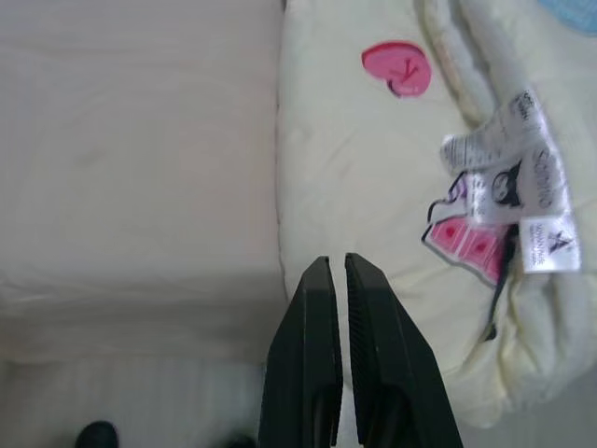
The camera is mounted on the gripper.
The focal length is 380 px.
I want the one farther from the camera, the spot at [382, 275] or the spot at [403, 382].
The spot at [382, 275]
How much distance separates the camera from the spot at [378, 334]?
~7.5 centimetres
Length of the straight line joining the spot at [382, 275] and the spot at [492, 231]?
~22.1 centimetres
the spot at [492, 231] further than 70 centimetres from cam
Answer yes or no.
No
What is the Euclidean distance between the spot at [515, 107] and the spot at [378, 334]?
~26.1 centimetres
